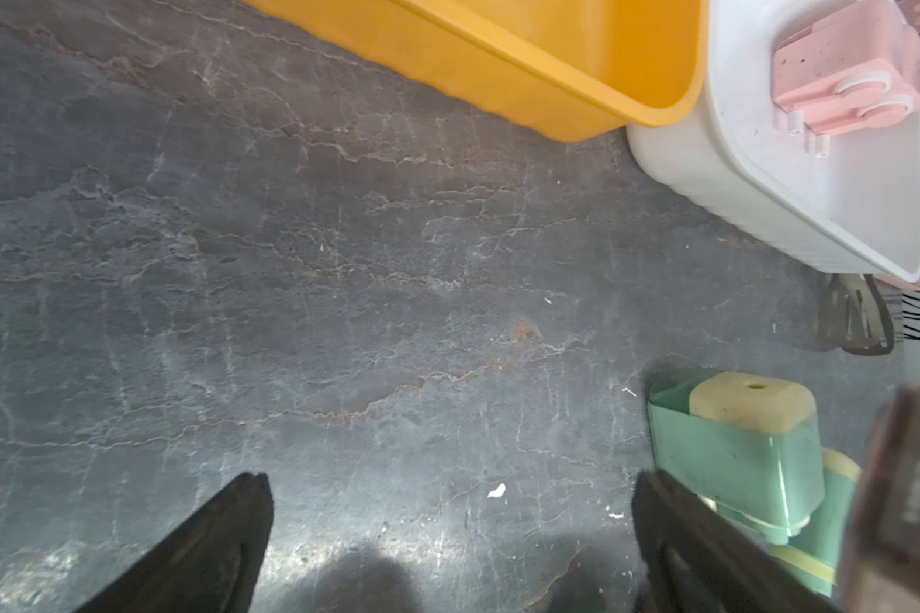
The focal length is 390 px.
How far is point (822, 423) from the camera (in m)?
0.400
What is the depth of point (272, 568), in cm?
16.2
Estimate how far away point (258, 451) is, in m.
0.163
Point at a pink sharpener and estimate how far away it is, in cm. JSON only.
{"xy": [848, 68], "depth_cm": 33.6}
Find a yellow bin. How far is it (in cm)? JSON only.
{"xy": [541, 12], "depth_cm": 25.0}
